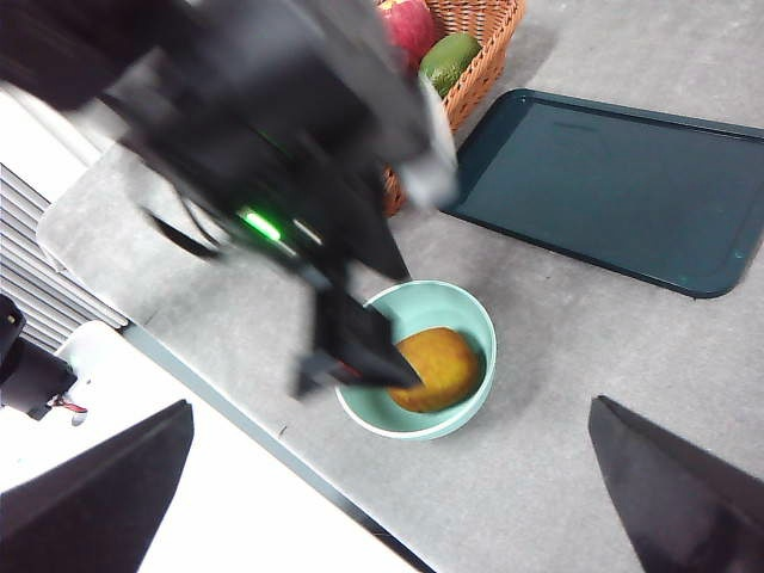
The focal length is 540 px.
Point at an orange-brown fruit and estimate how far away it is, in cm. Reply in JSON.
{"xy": [441, 364], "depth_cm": 37.6}
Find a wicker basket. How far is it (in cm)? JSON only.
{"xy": [478, 72], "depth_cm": 50.7}
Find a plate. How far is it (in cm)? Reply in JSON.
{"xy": [610, 185], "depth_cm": 45.6}
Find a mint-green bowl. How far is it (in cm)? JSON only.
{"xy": [473, 322], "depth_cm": 40.0}
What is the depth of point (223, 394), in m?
0.481
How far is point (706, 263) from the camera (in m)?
0.391
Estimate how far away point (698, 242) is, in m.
0.401
